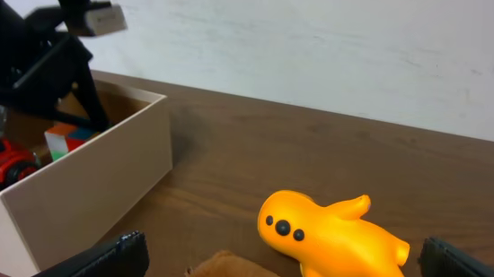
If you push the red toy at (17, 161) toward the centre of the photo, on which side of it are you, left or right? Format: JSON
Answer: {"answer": "left"}
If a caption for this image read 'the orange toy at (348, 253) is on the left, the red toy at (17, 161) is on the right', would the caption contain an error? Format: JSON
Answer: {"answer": "yes"}
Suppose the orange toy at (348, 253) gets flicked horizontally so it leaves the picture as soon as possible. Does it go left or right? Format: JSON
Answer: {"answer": "right"}
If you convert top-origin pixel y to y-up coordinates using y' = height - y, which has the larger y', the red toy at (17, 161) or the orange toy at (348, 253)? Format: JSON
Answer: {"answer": "the red toy"}
